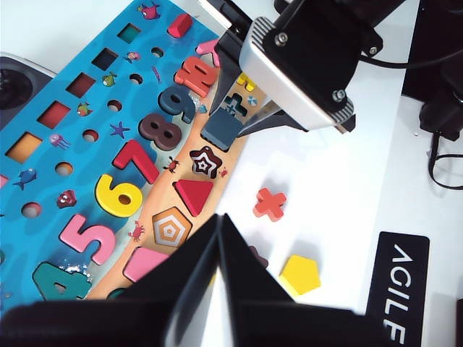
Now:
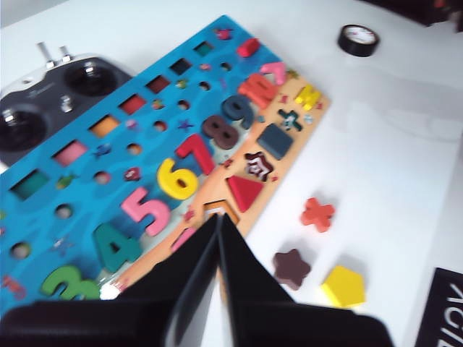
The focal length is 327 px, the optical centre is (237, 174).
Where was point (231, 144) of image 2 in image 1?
[173, 143]
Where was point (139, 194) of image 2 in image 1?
[79, 220]
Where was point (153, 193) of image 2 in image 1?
[94, 216]
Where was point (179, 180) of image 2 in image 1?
[121, 196]
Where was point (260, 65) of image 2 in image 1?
[196, 45]
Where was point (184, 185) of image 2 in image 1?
[128, 200]
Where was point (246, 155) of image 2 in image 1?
[191, 153]
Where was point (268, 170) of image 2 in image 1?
[216, 165]
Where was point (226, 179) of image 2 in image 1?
[174, 184]
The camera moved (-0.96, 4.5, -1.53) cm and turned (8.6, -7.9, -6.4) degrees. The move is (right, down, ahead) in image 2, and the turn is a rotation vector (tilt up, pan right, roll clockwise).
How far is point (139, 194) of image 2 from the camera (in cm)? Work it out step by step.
In image 1: (79, 220)
Lens distortion: small
With the camera's turn undone = (79, 220) rotated by (-8.6, 7.9, 6.4) degrees = (121, 252)
Disparity in y = 252 − 194 = 58 px
Pixels from centre = 252 − 174 = 78 px
Depth = (focal length × move down − pixels from centre × move ahead) ÷ disparity = (327 × 4.5 − 78 × (-1.53)) ÷ 58 = (1471.5 − (-119.34)) ÷ 58 = 1590.84 ÷ 58 = 27.4 cm
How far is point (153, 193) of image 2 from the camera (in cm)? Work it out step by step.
In image 1: (94, 216)
Lens distortion: small
With the camera's turn undone = (94, 216) rotated by (-8.6, 7.9, 6.4) degrees = (136, 250)
Disparity in y = 250 − 193 = 57 px
Pixels from centre = 250 − 174 = 76 px
Depth = (focal length × move down − pixels from centre × move ahead) ÷ disparity = (327 × 4.5 − 76 × (-1.53)) ÷ 57 = (1471.5 − (-116.28)) ÷ 57 = 1587.78 ÷ 57 = 27.9 cm
